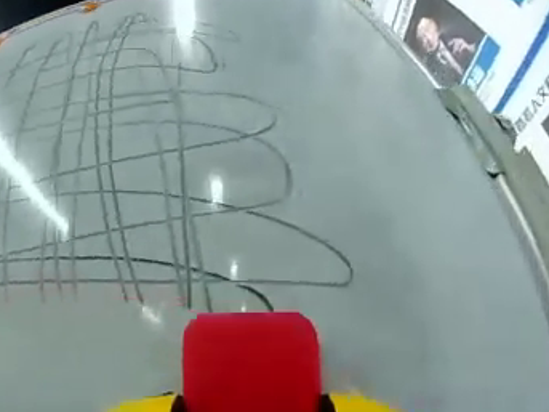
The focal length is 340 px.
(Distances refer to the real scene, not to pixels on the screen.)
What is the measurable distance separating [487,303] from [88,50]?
37.4 centimetres

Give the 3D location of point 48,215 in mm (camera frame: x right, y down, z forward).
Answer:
(-128, 2, 161)

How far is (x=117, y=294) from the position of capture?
0.14 metres

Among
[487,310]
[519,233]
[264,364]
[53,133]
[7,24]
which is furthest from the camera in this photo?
[7,24]

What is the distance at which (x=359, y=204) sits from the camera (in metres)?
0.17

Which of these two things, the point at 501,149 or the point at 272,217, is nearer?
the point at 272,217

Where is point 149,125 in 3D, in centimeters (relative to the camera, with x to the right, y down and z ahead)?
(-7.9, -5.3, 20.1)

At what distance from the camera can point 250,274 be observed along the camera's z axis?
14.7cm

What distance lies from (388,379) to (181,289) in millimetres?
99

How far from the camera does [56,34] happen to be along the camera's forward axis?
30.3 cm

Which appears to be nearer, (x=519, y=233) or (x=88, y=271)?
(x=88, y=271)

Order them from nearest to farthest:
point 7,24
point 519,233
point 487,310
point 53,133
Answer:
point 487,310, point 519,233, point 53,133, point 7,24

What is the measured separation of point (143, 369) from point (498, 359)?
0.552ft

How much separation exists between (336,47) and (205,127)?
0.15 meters

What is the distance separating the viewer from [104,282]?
0.461 feet

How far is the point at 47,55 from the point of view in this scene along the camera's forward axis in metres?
0.27

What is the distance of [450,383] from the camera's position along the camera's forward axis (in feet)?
0.40

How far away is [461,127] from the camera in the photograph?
0.22m

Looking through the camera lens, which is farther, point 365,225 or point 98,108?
point 98,108

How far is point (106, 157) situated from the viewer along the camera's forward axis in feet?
0.61

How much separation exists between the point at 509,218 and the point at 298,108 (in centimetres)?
15.5

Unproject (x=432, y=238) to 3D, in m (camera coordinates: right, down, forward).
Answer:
(0.084, 0.015, 0.164)

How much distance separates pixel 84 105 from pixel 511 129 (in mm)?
328
